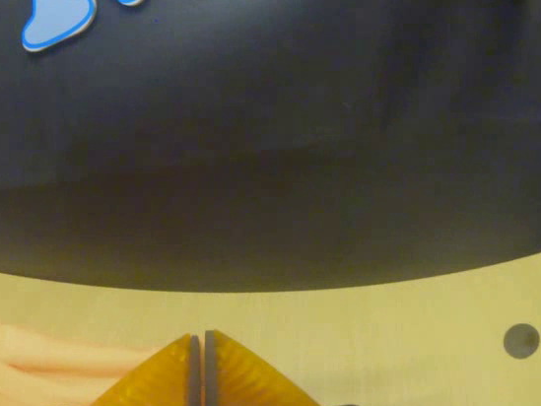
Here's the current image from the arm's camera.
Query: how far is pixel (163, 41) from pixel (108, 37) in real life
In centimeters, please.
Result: 5.8
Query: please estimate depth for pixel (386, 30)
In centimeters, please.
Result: 22.3
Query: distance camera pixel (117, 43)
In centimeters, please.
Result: 23.5
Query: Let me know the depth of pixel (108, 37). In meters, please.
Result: 0.232
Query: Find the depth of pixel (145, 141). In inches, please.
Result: 10.9
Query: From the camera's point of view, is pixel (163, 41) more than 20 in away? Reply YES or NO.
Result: NO
